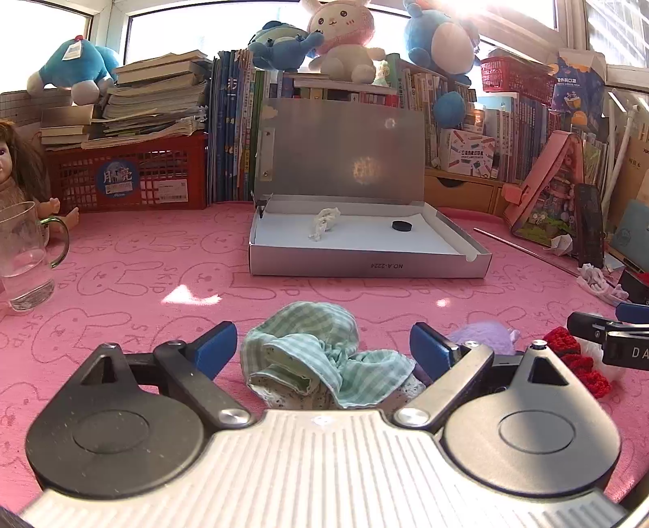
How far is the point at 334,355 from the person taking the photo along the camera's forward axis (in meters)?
0.168

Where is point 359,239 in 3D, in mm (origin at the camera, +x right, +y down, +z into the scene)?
(51, -23, 443)

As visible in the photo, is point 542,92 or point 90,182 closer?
point 90,182

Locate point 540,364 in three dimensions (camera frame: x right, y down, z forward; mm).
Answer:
(72, 36, 77)

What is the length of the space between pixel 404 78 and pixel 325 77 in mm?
181

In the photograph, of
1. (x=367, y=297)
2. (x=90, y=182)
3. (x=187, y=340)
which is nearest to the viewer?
(x=187, y=340)

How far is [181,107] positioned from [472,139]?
23.06 inches

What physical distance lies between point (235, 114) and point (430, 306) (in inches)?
17.82

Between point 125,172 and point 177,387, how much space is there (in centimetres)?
56.8

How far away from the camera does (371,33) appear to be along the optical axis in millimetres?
538

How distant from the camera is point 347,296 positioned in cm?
30.5

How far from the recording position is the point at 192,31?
58.2 cm

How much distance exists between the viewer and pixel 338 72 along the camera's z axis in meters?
0.540

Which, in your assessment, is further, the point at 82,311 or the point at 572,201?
the point at 572,201

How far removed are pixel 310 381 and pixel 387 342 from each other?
0.395ft

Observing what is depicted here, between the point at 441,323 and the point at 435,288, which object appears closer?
the point at 441,323

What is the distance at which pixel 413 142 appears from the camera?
54.4 centimetres

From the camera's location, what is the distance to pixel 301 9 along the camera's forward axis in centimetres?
57.5

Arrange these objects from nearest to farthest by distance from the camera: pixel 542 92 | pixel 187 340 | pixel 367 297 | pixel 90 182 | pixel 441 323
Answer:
pixel 187 340 → pixel 441 323 → pixel 367 297 → pixel 90 182 → pixel 542 92

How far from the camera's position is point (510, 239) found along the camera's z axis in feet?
1.717

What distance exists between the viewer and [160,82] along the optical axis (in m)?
0.419

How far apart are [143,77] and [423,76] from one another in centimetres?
57.1

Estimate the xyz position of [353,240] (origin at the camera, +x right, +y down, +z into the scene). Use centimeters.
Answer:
(4.2, -2.2, 43.7)
